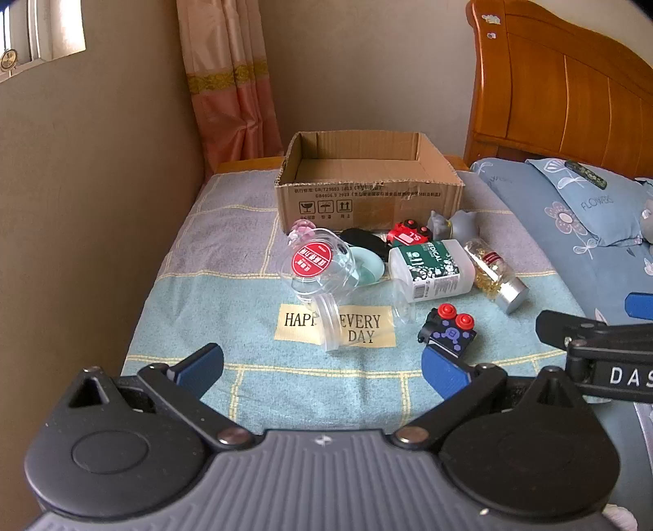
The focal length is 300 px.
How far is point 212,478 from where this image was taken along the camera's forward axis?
0.147 ft

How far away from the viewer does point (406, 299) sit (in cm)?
31.3

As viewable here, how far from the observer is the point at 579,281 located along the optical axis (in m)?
0.469

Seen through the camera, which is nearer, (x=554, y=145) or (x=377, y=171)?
(x=377, y=171)

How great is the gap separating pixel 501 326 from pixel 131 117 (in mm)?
782

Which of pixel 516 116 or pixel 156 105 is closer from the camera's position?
pixel 156 105

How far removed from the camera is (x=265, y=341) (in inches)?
11.59

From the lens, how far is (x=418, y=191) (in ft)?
1.211

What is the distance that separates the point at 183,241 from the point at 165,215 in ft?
1.235

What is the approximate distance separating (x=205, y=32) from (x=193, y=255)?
62.1 centimetres

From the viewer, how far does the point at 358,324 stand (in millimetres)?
308

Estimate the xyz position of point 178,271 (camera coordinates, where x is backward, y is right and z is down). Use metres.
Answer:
(-0.373, -0.192, -0.004)

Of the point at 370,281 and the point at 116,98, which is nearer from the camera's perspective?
the point at 370,281

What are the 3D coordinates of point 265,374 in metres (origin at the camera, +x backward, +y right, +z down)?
(-0.267, -0.052, 0.092)

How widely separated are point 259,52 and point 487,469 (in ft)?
3.234

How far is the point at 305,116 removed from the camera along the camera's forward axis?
104.3cm

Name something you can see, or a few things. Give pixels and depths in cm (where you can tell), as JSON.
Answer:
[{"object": "white bottle", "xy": [431, 270], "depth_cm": 30.1}, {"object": "cardboard box", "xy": [367, 204], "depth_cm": 38.5}, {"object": "clear jar", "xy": [327, 323]}]

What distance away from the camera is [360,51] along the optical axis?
849 mm
